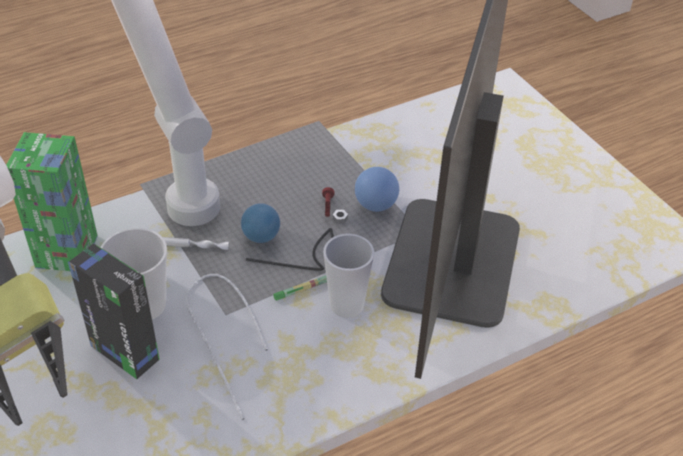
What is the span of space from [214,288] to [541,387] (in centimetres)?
99.8

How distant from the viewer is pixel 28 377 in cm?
118.1

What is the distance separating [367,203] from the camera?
137.3 centimetres

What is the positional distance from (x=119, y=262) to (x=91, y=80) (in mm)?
1825

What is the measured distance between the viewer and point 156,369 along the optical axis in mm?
1193

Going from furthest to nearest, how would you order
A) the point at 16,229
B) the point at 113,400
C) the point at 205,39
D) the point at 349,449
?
the point at 205,39
the point at 16,229
the point at 349,449
the point at 113,400

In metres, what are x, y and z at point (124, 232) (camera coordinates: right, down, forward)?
(-0.283, 0.006, 1.222)

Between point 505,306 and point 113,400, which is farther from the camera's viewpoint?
point 505,306

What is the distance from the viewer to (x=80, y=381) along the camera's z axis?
3.864 ft

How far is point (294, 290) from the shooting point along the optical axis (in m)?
1.281

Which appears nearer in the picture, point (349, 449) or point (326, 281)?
point (326, 281)

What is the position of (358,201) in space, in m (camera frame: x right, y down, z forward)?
(0.026, -0.040, 1.388)

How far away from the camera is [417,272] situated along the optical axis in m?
1.308

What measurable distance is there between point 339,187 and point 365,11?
5.847 feet

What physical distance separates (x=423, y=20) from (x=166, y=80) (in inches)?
78.46

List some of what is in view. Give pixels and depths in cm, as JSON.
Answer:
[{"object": "bolt", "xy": [328, 196], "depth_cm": 140.9}]

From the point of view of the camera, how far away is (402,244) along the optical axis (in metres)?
1.346

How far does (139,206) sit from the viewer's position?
4.613 ft
